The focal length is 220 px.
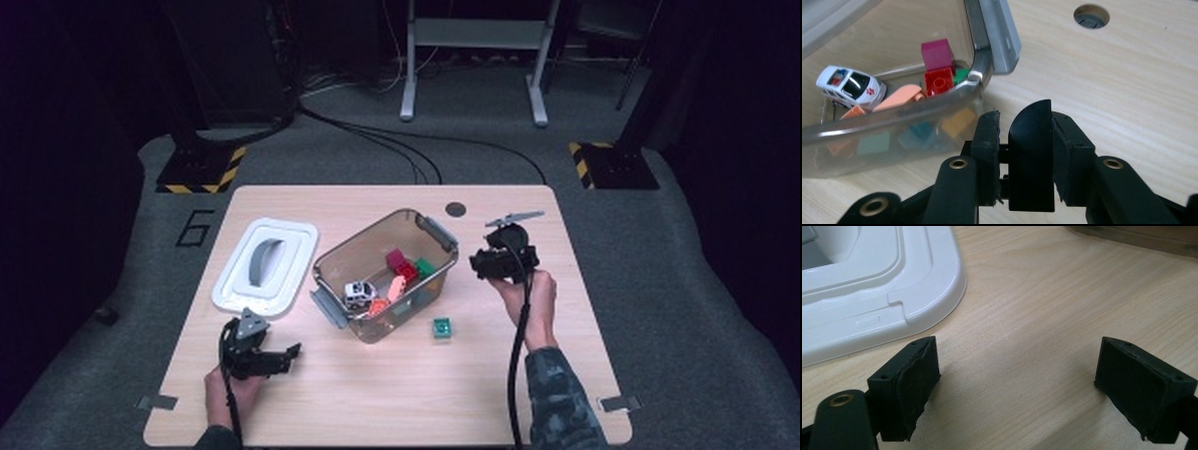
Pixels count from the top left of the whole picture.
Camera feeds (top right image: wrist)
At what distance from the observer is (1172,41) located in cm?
27.7

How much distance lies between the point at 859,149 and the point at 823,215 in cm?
12.3

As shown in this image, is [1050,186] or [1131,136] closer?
[1050,186]

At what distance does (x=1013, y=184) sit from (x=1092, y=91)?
20.3 cm

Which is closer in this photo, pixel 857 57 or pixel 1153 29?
pixel 1153 29

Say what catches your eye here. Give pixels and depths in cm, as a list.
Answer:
- red block (939,84): 25.4 cm
- car (848,86): 24.2 cm

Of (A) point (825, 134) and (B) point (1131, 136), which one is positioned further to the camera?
(B) point (1131, 136)

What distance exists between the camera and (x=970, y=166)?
0.07 meters

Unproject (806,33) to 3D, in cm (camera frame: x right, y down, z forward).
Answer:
(-28.0, -11.4, 32.2)

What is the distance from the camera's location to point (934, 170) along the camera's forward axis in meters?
0.23

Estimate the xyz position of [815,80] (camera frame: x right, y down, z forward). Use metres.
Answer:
(-0.249, -0.042, 0.299)

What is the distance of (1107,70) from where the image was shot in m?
0.27

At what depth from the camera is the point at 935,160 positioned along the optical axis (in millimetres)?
238

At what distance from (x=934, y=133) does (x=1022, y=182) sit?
10.3 centimetres

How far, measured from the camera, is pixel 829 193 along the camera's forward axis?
9.17 inches

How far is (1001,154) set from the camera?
9.2 centimetres

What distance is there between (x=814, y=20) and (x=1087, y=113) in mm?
411

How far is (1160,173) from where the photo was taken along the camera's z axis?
21.2 centimetres
